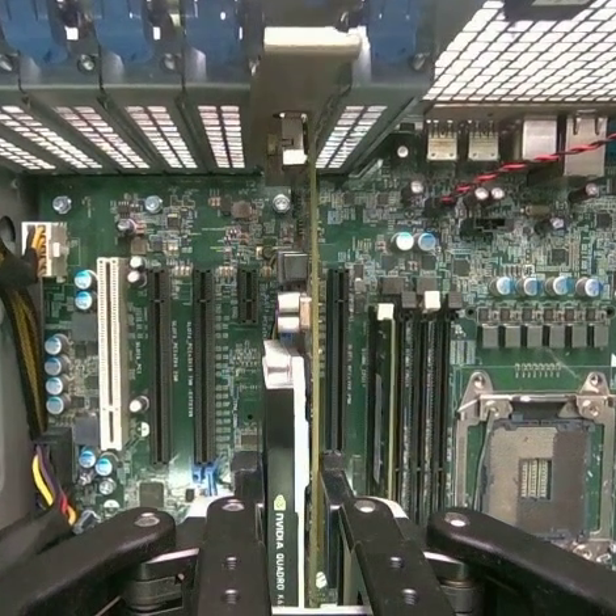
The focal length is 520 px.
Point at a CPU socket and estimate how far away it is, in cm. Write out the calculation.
Location: (531, 472)
Edge pixels: (455, 464), (614, 466)
Apparent size = √((614 − 455)² + (466 − 464)²) = 159 px
Physical size ≈ 7.7 cm
Depth = focal length × physical size / apparent size = 520 × 7.7 / 159 = 25.2 cm
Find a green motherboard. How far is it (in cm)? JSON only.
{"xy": [222, 223], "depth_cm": 23.7}
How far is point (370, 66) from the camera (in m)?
0.126
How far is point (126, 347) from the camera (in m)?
0.236
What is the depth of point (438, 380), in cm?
23.9
